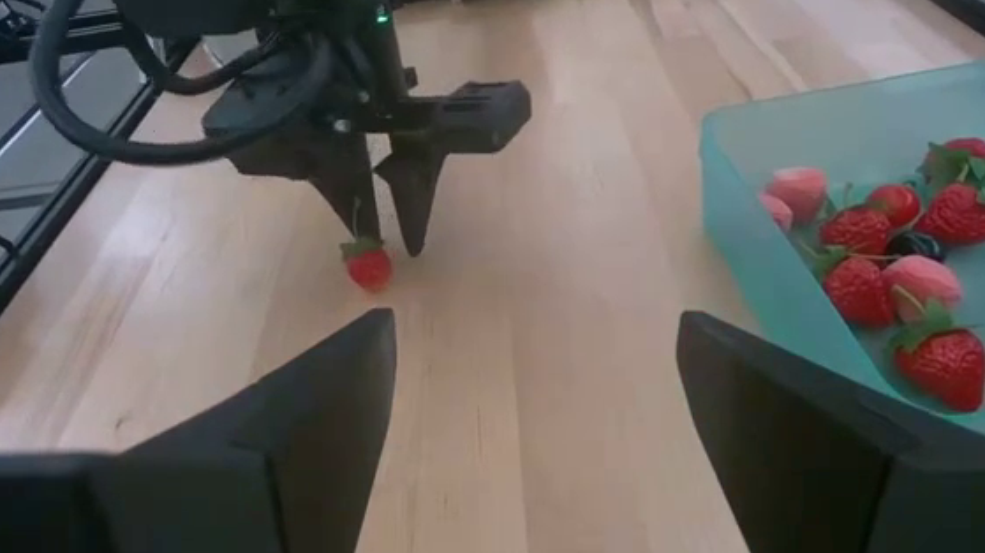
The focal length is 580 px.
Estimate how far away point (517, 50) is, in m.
0.52
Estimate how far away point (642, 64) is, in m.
0.48
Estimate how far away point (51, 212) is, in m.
0.43
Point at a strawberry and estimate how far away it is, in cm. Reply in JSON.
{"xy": [940, 349], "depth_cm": 23.3}
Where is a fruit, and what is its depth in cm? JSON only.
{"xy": [799, 185], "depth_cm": 31.2}
